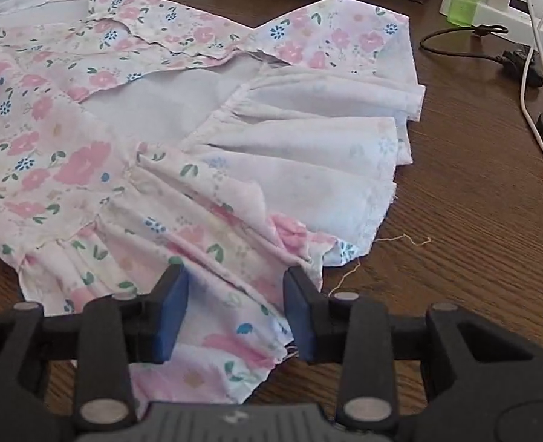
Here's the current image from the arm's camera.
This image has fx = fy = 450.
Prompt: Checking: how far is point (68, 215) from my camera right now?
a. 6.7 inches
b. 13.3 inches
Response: a.

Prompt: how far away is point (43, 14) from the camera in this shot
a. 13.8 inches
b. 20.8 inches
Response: a.

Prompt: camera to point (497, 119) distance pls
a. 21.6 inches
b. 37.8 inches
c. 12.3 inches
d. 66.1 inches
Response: c.

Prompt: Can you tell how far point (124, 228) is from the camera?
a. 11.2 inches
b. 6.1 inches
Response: b.

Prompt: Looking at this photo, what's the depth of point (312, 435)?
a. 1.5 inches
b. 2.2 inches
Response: b.

